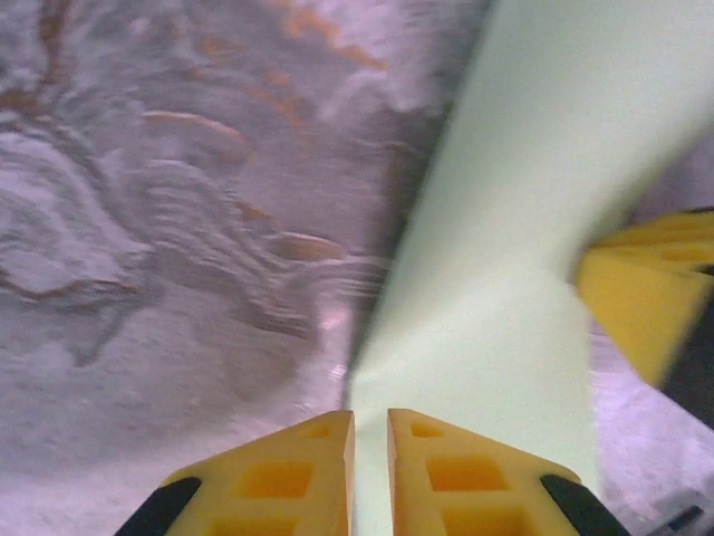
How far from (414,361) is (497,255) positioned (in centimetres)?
3.6

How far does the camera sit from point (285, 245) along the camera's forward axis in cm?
8.3

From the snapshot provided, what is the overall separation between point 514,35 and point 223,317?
0.270ft

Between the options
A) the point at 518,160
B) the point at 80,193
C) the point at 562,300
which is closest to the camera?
the point at 80,193

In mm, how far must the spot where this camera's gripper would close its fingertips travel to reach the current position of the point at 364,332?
23

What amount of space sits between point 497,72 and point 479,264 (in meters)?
0.046

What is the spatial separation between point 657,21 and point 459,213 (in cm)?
7.3

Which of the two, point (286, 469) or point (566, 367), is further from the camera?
point (566, 367)

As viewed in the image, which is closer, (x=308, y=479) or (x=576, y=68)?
(x=308, y=479)

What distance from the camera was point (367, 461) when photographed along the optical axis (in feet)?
0.408

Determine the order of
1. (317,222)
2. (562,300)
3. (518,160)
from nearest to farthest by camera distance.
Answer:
(317,222), (518,160), (562,300)

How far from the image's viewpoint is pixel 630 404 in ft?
0.743

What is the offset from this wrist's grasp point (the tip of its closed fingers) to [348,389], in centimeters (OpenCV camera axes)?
(-0.5, -0.5, 1.6)

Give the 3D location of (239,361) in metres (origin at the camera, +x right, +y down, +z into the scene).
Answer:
(-0.025, 0.019, 0.089)

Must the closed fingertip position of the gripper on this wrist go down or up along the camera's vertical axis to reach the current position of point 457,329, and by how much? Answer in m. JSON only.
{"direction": "up", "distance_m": 0.018}

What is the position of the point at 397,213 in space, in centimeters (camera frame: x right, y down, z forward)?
(0.8, -1.2, 9.4)

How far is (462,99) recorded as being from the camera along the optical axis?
0.296 feet

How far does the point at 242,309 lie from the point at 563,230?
9.5cm

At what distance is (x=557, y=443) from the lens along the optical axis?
0.195 m

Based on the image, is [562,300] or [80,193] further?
[562,300]

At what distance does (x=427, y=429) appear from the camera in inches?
3.14

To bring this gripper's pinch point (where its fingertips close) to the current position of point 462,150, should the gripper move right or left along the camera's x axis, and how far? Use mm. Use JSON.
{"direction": "right", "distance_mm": 21}

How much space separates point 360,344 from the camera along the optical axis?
10.5cm

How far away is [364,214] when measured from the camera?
0.090m

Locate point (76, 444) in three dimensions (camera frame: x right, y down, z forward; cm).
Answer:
(-5.2, 3.2, 7.8)

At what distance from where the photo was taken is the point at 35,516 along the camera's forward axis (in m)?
0.080

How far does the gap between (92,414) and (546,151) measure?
11.4cm
